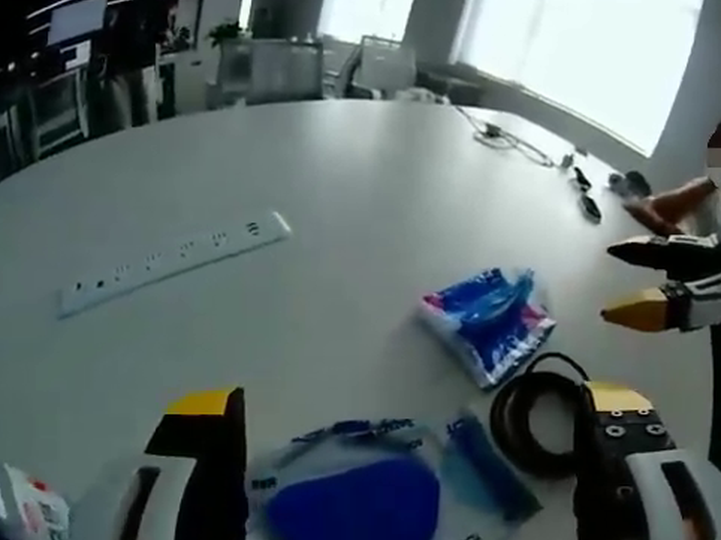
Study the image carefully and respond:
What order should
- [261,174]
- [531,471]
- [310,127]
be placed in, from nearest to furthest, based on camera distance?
1. [531,471]
2. [261,174]
3. [310,127]

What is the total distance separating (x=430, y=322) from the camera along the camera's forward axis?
0.908 ft

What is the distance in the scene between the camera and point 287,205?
1.334 ft

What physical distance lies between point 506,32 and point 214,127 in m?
2.275

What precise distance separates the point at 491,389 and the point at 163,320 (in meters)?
0.294

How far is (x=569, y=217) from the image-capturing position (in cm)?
53.4

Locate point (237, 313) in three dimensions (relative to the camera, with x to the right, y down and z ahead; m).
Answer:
(-0.111, 0.039, 0.268)

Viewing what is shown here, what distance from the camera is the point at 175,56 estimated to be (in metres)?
1.964

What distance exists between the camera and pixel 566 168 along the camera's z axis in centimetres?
83.3

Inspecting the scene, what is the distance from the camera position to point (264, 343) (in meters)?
0.251

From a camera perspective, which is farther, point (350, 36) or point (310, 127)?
point (350, 36)

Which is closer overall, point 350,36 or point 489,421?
point 489,421

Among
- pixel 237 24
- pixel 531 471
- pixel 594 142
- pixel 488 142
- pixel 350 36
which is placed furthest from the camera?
pixel 350 36

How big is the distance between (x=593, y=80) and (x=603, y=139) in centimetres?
42.3

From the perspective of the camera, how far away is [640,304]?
14.6 cm

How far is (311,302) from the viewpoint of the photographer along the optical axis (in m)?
0.292

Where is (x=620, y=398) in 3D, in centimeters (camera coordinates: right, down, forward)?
(8.6, 4.6, 7.5)

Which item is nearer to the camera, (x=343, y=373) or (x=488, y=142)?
(x=343, y=373)

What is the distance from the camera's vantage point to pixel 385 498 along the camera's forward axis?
16.0cm

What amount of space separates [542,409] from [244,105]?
6.189 feet

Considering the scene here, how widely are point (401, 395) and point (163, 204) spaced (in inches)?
15.05

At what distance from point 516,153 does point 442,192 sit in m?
0.479

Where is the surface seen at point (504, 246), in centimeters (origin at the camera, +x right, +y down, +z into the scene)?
(20.1, -3.3, 41.1)
